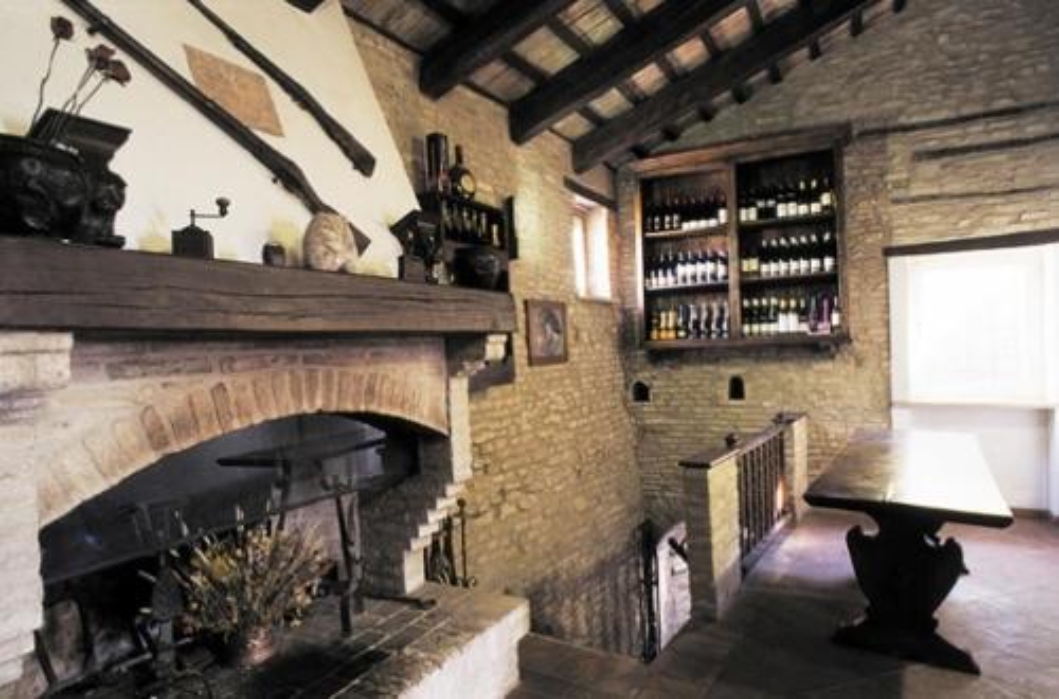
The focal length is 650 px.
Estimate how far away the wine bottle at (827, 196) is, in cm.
560.9
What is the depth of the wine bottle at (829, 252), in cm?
571.9
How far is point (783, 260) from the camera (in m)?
5.918
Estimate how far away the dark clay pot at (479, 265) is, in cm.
308.8
